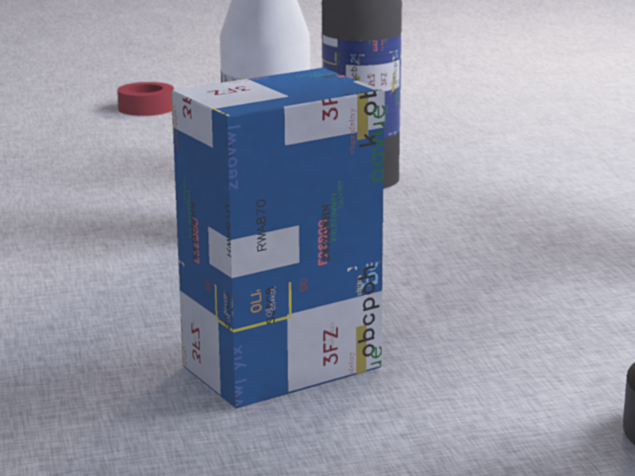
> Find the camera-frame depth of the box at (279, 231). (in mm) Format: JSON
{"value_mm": 719}
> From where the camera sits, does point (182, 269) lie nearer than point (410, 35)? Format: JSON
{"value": true}
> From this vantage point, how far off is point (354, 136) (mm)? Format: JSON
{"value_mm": 727}
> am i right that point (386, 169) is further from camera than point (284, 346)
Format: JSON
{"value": true}
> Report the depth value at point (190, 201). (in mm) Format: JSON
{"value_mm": 736}
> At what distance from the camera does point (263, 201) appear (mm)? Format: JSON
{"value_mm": 709}
